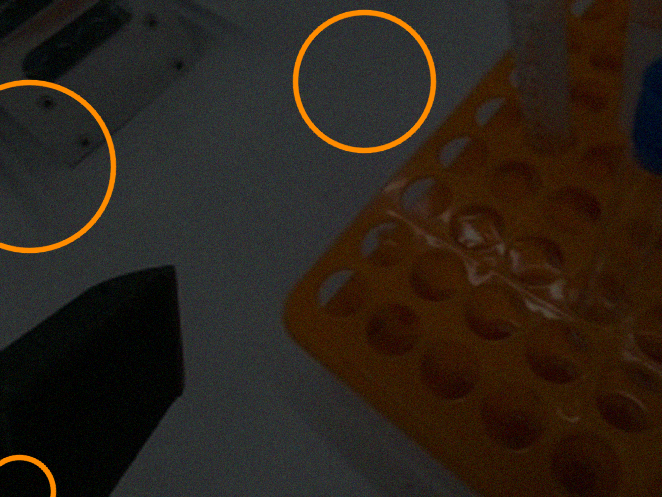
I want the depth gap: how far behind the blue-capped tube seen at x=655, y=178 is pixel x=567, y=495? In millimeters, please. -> 29
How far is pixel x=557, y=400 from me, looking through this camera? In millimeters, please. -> 149
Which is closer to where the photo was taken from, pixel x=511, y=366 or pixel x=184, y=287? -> pixel x=511, y=366
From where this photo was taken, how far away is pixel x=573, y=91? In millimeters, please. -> 200
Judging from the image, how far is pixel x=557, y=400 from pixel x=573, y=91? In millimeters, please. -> 117
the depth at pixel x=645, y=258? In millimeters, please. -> 137
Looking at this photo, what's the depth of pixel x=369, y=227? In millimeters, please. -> 196
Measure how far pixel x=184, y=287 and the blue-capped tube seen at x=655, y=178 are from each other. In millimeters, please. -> 212
